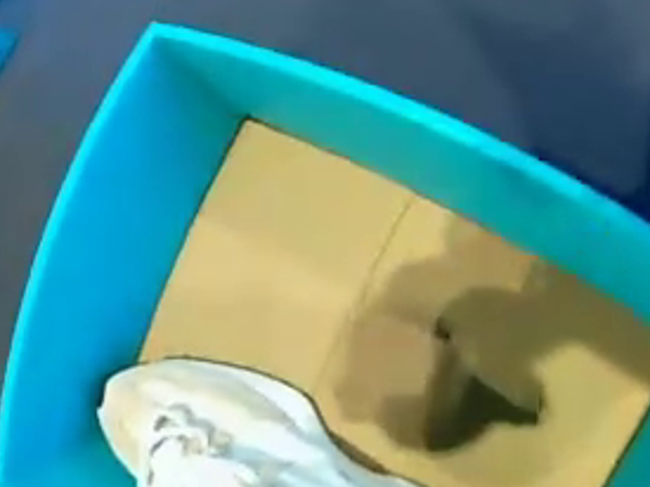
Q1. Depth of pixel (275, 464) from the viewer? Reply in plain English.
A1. 26.3cm or so.

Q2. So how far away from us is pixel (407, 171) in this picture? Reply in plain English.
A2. Maybe 29.4cm.

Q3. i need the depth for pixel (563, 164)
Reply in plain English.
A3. Pixel (563, 164) sits about 31.5cm away.

